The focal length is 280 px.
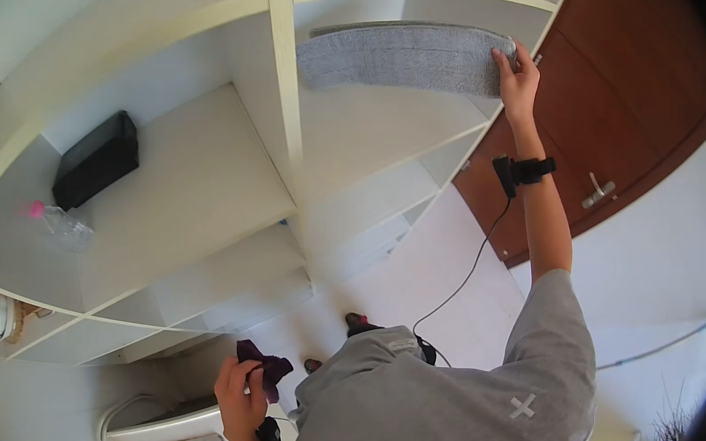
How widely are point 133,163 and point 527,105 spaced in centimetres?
70.4

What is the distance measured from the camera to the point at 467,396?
221mm

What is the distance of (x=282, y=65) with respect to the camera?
19.4 cm

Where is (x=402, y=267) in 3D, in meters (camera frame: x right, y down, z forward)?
(0.279, 0.262, 1.525)

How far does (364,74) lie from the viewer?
0.465 metres

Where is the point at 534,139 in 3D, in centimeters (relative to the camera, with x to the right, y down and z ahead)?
(26.9, -11.6, 32.8)

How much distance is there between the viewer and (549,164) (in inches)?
13.15

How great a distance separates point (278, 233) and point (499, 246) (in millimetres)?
1497

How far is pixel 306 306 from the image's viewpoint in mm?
1314

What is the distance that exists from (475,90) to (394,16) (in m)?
0.395

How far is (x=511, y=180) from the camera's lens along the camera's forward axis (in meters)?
0.387

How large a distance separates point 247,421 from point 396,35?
604 mm

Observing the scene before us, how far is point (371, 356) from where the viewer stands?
0.542m

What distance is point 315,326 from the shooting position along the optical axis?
1351 millimetres

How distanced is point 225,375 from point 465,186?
5.960ft

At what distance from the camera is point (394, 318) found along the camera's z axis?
59.31 inches

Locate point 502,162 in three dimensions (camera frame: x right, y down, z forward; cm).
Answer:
(24.3, -9.1, 39.1)

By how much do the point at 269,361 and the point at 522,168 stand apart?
464 millimetres
